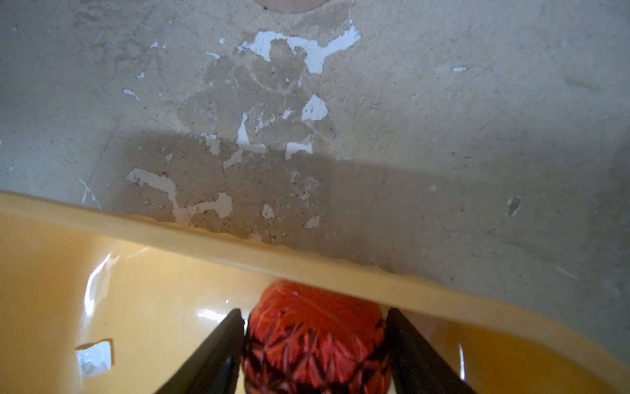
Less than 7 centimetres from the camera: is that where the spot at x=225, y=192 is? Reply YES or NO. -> NO
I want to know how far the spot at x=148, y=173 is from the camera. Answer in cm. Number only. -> 13.6
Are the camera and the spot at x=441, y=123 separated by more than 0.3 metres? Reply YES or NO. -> NO
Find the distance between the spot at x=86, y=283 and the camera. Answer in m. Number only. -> 0.131
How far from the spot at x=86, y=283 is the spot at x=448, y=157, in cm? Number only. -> 21.6
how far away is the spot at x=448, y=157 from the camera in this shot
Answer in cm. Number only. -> 11.4
